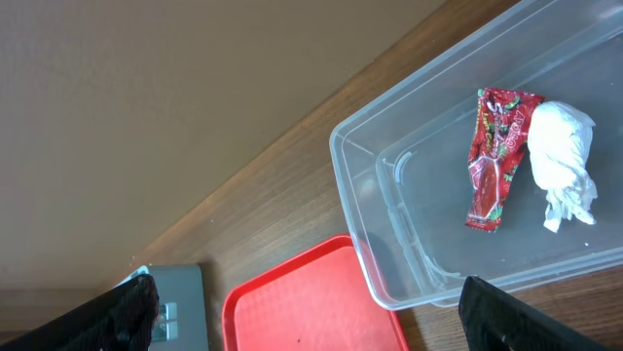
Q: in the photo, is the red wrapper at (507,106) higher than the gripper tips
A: Yes
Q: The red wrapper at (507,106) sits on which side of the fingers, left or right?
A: Right
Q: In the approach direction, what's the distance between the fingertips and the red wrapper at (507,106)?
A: 23 cm
